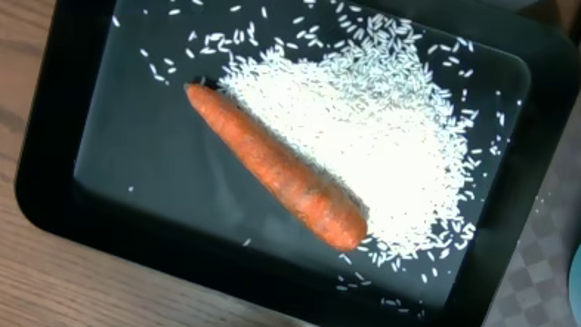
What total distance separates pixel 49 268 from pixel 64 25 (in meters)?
0.156

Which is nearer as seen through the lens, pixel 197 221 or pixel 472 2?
pixel 472 2

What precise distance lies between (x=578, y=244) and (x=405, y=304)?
10.7cm

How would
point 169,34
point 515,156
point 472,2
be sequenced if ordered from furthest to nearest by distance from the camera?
point 169,34 > point 515,156 > point 472,2

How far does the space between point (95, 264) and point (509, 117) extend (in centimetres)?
27.2

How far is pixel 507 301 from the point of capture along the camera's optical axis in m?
0.279

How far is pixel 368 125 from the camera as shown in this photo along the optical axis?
0.922 feet

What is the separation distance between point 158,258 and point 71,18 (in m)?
0.145

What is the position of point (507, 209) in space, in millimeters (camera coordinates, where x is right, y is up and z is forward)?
(124, -26, 268)

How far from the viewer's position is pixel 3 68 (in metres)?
0.309

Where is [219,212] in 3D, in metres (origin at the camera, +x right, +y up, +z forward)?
(-0.044, -0.031, 0.299)

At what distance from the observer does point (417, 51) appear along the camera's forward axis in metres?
0.276

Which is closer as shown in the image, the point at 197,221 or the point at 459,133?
the point at 459,133

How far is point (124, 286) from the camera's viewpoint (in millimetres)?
313

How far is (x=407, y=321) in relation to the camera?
0.286 meters

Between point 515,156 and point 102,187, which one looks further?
point 102,187

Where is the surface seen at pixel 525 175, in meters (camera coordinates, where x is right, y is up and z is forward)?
(0.132, -0.007, 0.264)

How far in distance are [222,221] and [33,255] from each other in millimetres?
132

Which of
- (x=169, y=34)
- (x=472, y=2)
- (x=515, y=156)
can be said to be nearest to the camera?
(x=472, y=2)

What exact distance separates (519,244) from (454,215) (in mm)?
42

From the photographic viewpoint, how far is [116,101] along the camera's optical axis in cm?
30.0

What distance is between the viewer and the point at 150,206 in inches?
11.99

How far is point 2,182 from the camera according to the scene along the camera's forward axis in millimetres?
316
